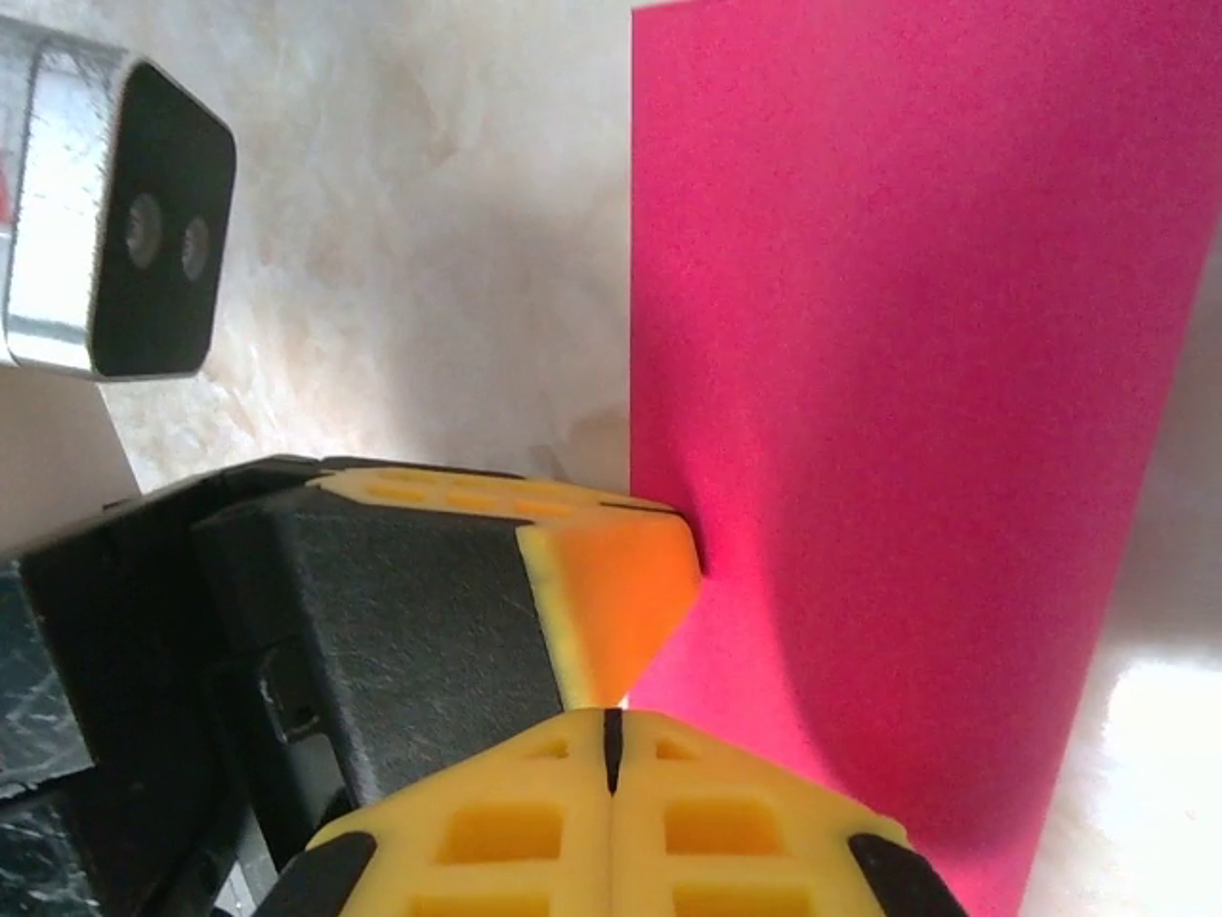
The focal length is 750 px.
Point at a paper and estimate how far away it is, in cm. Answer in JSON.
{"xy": [923, 228], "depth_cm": 9.6}
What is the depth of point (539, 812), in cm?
7.0
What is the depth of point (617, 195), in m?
0.131
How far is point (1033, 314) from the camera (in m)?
0.090
